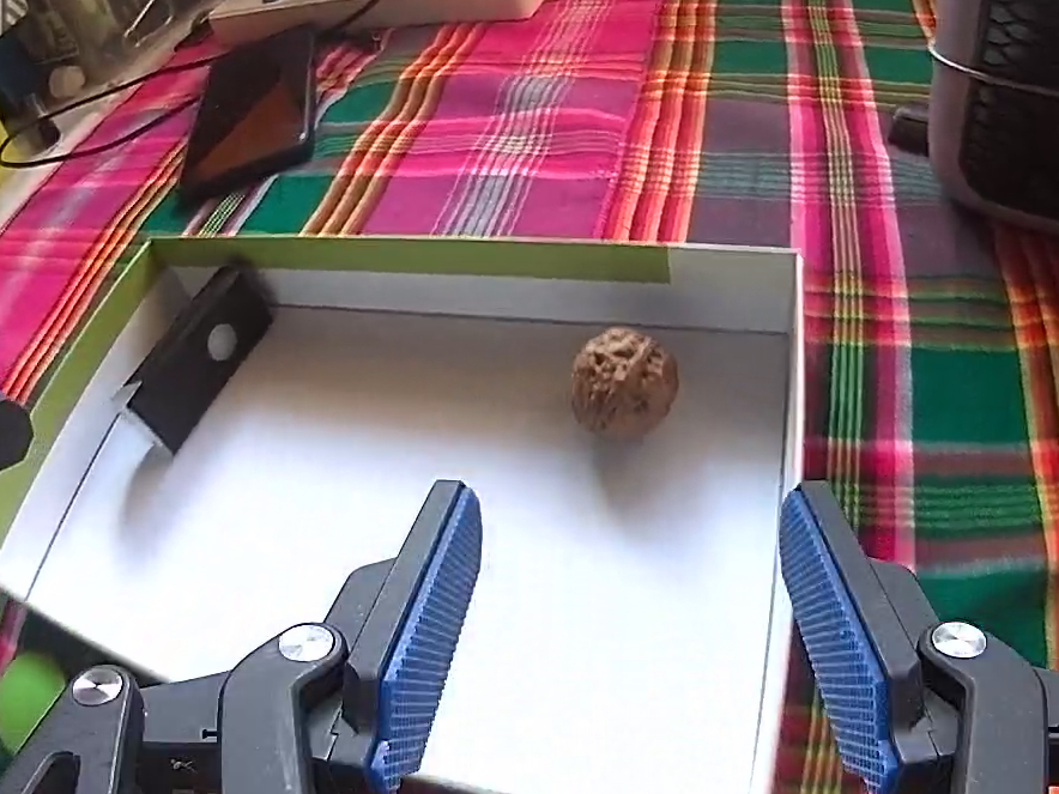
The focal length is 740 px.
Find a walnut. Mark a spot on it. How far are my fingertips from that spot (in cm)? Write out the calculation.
Where the fingertips would meet: at (629, 517), depth ≈ 12.9 cm
Walnut: at (622, 381), depth ≈ 18.9 cm
Forward = object depth − fingertip depth = 18.9 − 12.9 = 6.0 cm
Right of the fingertips ≈ -0.1 cm
Down from the fingertips ≈ -1.9 cm
Total distance = √(forward² + right² + down²) = √(6.0² + (-0.1)² + (-1.9)²) = 6.3 cm
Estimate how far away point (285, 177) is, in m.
0.315
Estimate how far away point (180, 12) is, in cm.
52.6
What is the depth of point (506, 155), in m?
0.302
